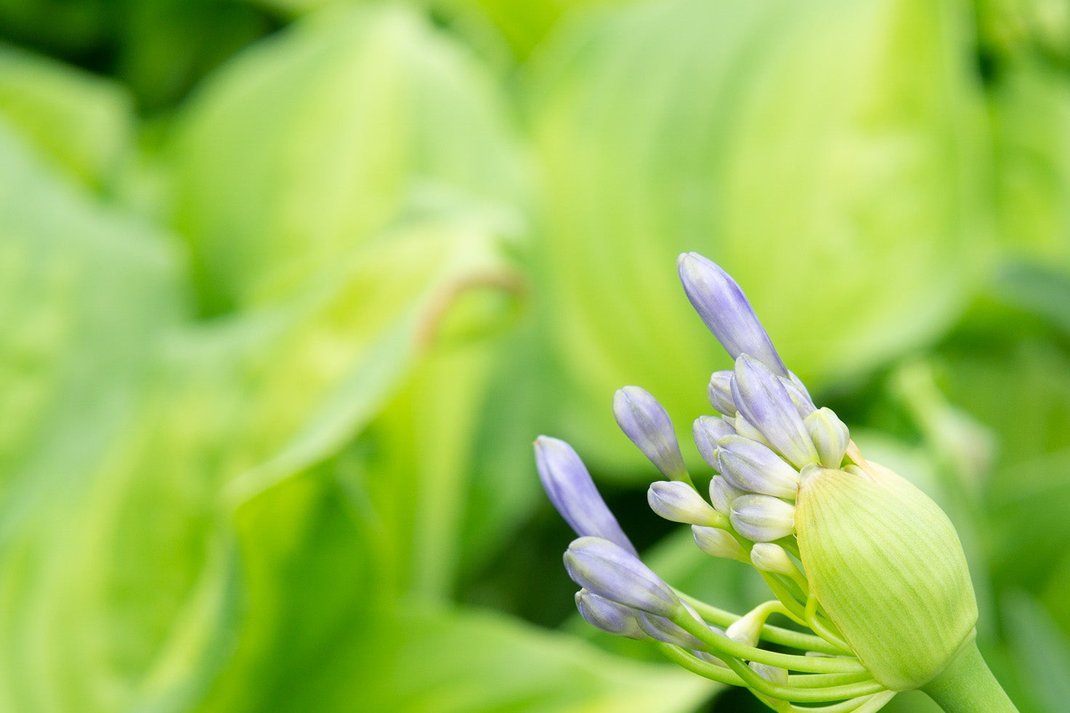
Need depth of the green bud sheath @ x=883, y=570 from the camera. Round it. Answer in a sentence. The camera is separated from the green bud sheath @ x=883, y=570 by 31 centimeters.
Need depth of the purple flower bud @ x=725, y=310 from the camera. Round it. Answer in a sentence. The camera is separated from the purple flower bud @ x=725, y=310 by 32 centimeters.
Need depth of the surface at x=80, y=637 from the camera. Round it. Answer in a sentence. The camera is separated from the surface at x=80, y=637 by 57 centimeters.
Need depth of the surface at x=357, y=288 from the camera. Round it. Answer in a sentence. The camera is separated from the surface at x=357, y=288 by 55 centimeters.
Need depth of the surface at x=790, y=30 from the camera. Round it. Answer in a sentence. The camera is separated from the surface at x=790, y=30 by 70 centimeters.
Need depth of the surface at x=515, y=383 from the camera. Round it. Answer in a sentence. The camera is separated from the surface at x=515, y=383 by 68 centimeters.
